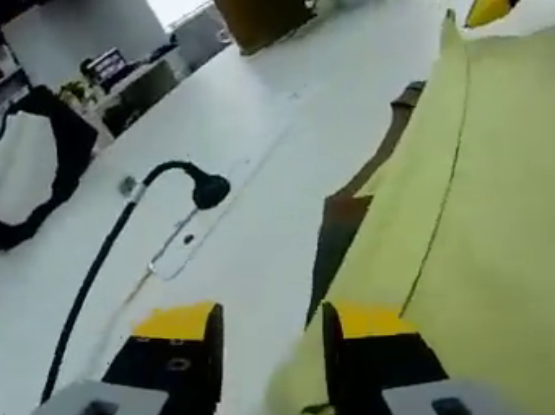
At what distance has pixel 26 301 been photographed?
360 mm

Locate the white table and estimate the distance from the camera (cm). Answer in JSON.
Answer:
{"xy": [231, 142], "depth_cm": 39.8}

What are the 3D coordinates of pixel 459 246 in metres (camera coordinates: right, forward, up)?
(0.090, 0.154, -0.022)

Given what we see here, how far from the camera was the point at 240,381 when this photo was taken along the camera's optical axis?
16.3 centimetres

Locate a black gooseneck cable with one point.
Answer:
(212, 191)

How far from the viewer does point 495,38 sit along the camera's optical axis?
0.265 m

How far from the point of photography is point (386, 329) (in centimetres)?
9.6

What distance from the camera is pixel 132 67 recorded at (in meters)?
2.887

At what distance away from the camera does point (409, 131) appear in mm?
231

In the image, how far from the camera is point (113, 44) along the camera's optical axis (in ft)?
14.146

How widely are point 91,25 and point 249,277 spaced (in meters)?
5.477

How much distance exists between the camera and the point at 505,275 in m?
0.129

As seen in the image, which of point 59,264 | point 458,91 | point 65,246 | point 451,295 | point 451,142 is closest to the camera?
point 451,295

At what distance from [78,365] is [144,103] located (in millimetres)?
3503

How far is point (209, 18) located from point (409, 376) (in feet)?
9.993

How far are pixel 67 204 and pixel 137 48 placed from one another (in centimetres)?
438.2

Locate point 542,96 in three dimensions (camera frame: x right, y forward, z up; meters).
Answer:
(0.192, 0.182, 0.070)

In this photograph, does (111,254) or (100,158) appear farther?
(100,158)

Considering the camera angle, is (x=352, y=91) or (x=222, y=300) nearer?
(x=222, y=300)

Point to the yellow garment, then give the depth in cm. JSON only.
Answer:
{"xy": [526, 191], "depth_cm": 14.9}

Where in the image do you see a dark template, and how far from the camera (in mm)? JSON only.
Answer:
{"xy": [337, 230], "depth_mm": 204}
